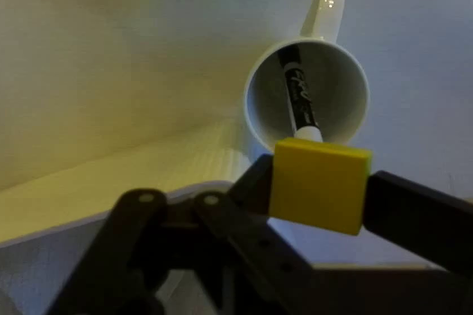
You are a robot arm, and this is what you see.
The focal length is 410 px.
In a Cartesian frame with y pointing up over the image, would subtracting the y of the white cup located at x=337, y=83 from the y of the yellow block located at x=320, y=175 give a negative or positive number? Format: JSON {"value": "negative"}
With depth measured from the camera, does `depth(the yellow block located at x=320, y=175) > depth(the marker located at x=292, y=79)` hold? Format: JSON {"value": "no"}
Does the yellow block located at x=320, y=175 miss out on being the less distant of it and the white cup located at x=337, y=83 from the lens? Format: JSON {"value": "no"}
